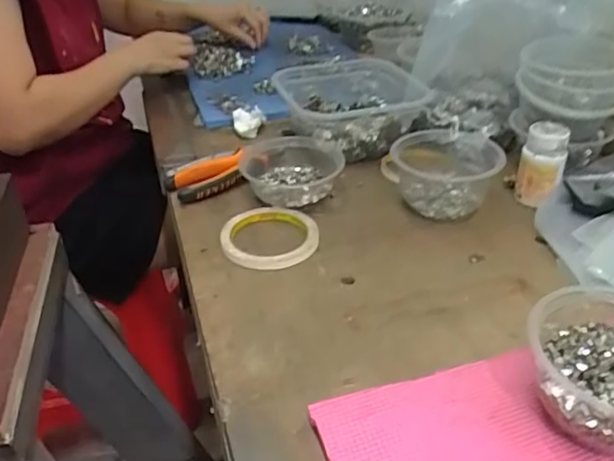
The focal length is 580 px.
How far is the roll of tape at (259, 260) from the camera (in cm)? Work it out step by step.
Opposite edges: (219, 238), (319, 238)
Actual size ~ 10.2 cm
Size in pixels = 319 - 219 = 100 px
Distance from the camera = focal length * actual size / size in pixels = 580 * 10.2 / 100 = 59.2 cm
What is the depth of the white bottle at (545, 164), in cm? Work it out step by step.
Opposite edges: (551, 121), (530, 207)
Actual size ~ 9.5 cm
Size in pixels = sqrt((551 - 530)**2 + (207 - 121)**2) = 89 px
Distance from the camera = focal length * actual size / size in pixels = 580 * 9.5 / 89 = 61.9 cm
